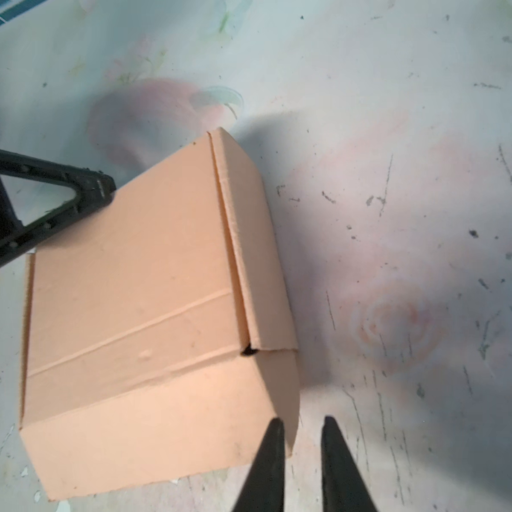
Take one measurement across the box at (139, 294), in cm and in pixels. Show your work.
Real span ≈ 13.8 cm
Edge pixels: (118, 190), (177, 477)
Span in the image = √((177 − 118)² + (477 − 190)²) = 293 px
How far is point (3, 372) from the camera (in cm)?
25.2
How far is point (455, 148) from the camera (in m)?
0.134
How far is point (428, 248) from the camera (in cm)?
13.0
